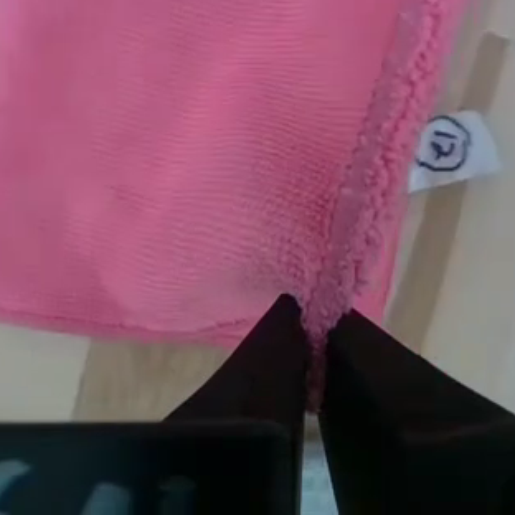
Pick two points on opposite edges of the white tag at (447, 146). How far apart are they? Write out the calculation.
Real size ~ 2.1 cm
Endpoints: (440, 117), (456, 182)
Apparent size = sqrt((456 - 440)**2 + (182 - 117)**2) = 67 px
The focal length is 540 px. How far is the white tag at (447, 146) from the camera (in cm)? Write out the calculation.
Distance = focal length * real size / apparent size = 540 * 2.1 / 67 = 16.9 cm
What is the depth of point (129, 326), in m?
0.163
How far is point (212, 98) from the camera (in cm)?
15.1
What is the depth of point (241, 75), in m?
0.150
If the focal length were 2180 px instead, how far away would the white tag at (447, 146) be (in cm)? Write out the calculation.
Distance = focal length * real size / apparent size = 2180 * 2.1 / 67 = 68.3 cm
